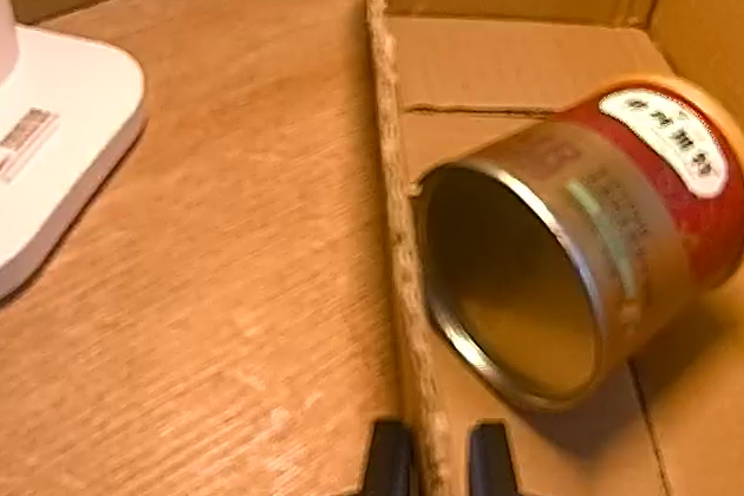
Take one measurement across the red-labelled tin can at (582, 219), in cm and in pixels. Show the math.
Real size ≈ 4.9 cm
Edges: (537, 121), (642, 349)
Size in the image = √((642 − 537)² + (349 − 121)²) = 251 px
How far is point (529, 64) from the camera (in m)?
0.241
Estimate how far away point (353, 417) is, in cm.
15.4
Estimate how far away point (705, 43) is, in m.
0.227
